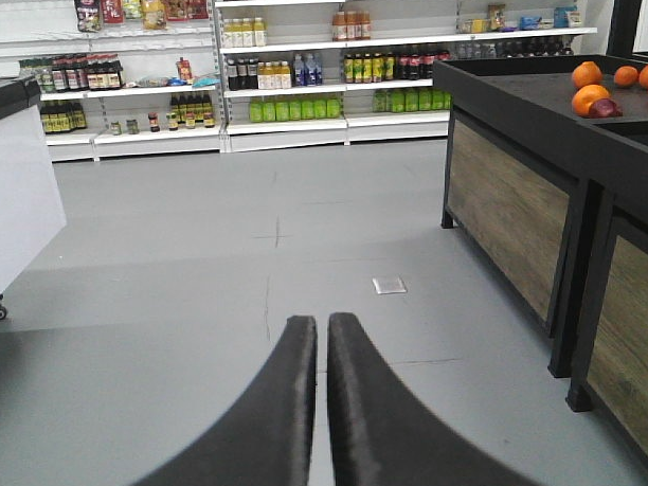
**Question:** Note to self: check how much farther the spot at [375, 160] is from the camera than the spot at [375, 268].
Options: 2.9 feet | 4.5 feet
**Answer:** 4.5 feet

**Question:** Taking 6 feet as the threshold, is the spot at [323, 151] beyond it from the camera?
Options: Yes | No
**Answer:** Yes

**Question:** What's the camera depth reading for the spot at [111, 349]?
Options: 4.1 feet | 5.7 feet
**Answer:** 5.7 feet

